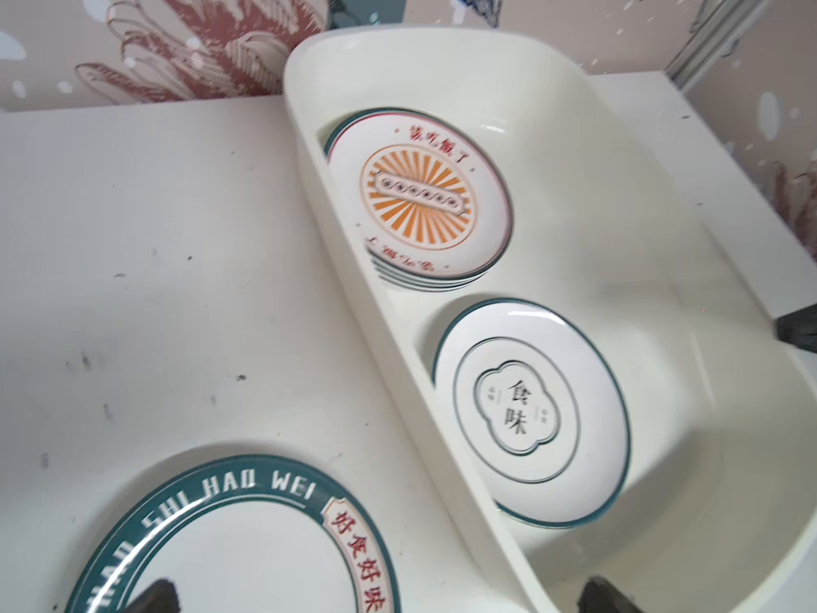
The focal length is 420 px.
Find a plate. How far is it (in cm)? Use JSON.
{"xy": [263, 541], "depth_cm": 26.3}
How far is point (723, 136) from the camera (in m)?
0.691
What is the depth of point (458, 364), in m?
0.348
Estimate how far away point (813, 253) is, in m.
0.635
